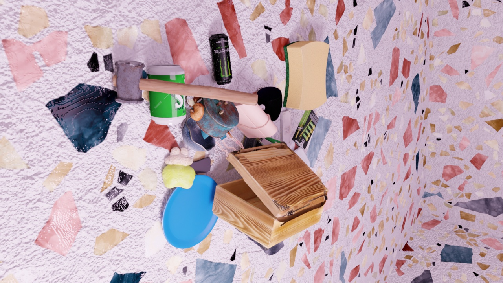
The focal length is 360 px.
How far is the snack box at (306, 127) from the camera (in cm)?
146.9
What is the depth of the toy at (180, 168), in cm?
98.5
